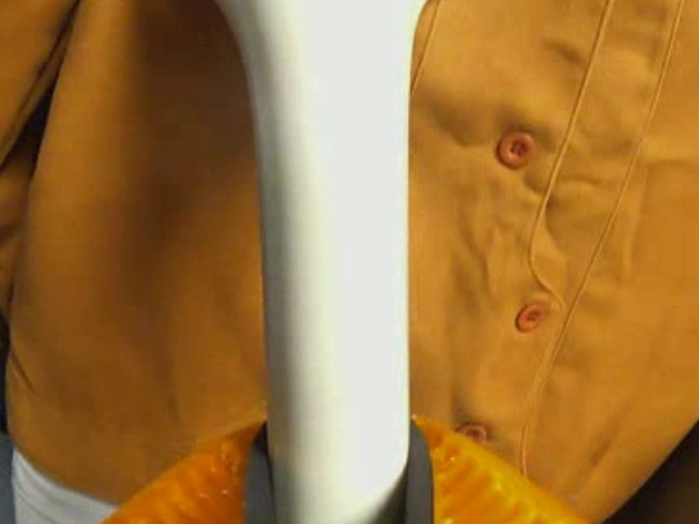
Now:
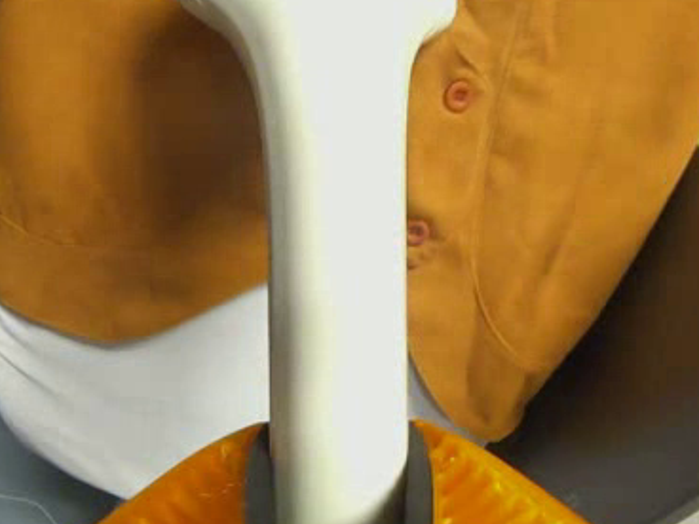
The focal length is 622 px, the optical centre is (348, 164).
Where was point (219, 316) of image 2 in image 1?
hidden
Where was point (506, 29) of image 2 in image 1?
[584, 249]
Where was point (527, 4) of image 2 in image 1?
[608, 224]
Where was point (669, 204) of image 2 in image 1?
out of view
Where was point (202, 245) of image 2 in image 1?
hidden
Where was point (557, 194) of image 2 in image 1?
[613, 398]
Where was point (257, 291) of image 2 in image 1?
hidden
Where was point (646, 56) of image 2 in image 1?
out of view
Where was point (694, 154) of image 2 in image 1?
out of view
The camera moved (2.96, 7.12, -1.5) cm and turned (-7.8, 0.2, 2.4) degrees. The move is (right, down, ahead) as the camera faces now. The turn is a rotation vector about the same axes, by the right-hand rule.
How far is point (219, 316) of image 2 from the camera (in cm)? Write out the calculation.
Match in image 1: hidden, so can't triangulate
Estimated depth ≈ 31.1 cm
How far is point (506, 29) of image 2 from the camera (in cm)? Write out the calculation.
Match in image 1: (584, 249)
Lens distortion: too large to triangulate
Estimated depth ≈ 26.7 cm
